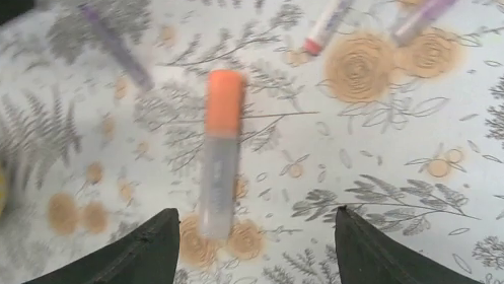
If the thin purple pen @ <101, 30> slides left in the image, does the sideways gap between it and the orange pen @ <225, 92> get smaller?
no
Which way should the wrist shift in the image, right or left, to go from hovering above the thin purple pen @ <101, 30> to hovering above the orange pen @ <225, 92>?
right
